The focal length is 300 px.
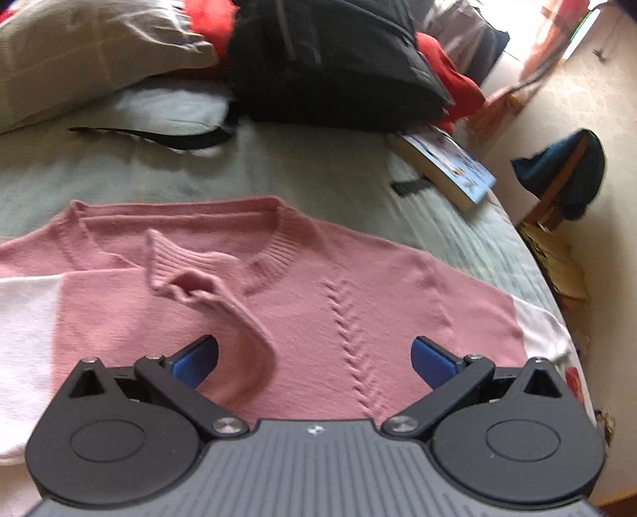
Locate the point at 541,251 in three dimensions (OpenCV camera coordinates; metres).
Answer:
(0.839, -0.060, 0.867)

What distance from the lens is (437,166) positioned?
1.596ft

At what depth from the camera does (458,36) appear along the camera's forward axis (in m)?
1.142

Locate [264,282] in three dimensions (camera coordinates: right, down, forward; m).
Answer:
(-0.039, 0.011, 0.228)

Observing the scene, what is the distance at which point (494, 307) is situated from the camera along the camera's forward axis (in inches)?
13.48

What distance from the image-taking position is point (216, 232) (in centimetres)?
24.0

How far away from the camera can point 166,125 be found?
30.4 centimetres

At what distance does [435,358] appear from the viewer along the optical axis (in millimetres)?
111

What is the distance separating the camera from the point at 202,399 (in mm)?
70

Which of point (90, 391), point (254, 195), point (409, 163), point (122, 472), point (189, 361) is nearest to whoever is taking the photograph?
point (122, 472)

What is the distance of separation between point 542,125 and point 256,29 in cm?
169.8

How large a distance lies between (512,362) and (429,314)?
15.3 centimetres

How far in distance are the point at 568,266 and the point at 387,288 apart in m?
1.272

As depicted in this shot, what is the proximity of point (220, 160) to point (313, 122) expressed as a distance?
174 mm

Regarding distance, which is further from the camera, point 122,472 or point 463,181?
point 463,181

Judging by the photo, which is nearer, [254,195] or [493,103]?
[254,195]

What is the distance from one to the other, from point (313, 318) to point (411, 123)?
0.413 m

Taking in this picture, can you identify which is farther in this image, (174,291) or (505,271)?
(505,271)

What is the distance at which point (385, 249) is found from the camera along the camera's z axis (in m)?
0.296

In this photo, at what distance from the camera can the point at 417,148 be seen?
1.630ft

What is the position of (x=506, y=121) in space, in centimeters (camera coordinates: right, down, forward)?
(119.1, -91.4, 140.2)

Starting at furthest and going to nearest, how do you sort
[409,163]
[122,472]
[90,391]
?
[409,163] > [90,391] > [122,472]

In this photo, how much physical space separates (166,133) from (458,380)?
14.39 inches
